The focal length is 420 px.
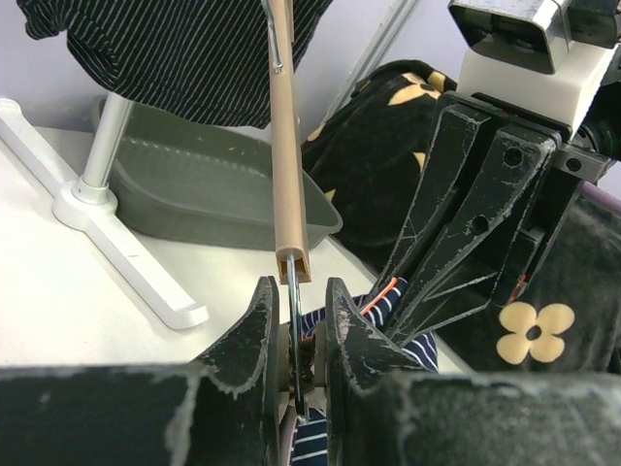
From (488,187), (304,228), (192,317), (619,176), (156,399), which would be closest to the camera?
(156,399)

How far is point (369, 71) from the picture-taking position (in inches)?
35.39

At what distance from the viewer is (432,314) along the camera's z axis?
8.56 inches

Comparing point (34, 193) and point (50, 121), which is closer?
point (34, 193)

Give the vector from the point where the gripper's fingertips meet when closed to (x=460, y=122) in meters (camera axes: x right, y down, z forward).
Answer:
(0.067, -0.068, 0.035)

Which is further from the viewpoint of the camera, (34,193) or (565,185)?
(34,193)

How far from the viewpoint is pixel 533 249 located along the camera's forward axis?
19.8cm

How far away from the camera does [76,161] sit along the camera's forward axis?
51.5cm

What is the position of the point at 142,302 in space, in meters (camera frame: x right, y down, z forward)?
(-0.160, 0.066, 0.398)

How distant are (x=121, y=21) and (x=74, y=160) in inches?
10.59

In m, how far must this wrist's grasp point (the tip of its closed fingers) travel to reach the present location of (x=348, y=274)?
0.523

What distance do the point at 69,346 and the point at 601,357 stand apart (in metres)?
0.663

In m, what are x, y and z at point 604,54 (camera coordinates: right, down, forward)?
(0.115, -0.070, 0.161)

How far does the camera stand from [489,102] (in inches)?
7.48

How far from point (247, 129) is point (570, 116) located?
0.690m

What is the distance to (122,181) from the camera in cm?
43.4

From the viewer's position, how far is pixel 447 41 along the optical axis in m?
0.815

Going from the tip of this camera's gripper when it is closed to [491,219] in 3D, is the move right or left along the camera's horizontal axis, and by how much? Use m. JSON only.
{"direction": "right", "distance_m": 0.080}

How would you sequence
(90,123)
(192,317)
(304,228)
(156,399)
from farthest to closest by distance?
1. (90,123)
2. (192,317)
3. (304,228)
4. (156,399)

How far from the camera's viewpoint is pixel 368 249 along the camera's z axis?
70.6 cm

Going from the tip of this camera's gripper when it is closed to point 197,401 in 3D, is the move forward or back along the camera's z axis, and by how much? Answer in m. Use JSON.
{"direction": "back", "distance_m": 0.116}

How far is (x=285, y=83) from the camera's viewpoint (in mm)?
184

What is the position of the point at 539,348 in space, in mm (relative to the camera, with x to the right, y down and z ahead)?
(317, 160, 575)

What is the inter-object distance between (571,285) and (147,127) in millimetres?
641

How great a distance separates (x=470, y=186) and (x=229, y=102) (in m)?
0.208

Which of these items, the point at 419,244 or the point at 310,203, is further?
the point at 310,203

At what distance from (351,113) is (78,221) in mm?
500
